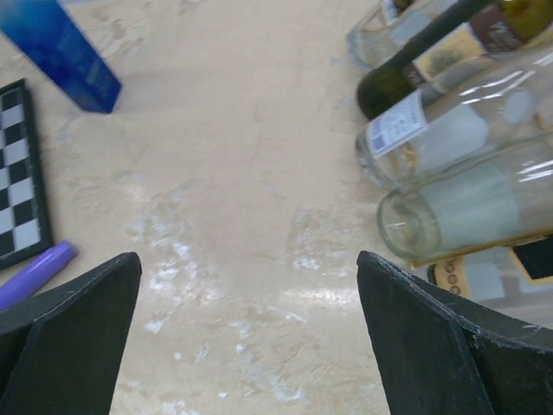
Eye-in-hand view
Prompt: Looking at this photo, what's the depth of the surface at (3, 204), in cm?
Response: 53.7 centimeters

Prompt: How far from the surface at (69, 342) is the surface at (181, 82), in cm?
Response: 56.0 centimeters

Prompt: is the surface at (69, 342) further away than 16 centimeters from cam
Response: no

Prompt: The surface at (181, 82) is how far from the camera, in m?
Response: 0.597 meters

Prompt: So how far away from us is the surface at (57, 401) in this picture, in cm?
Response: 8.7 centimeters

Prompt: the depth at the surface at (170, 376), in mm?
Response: 448 millimeters

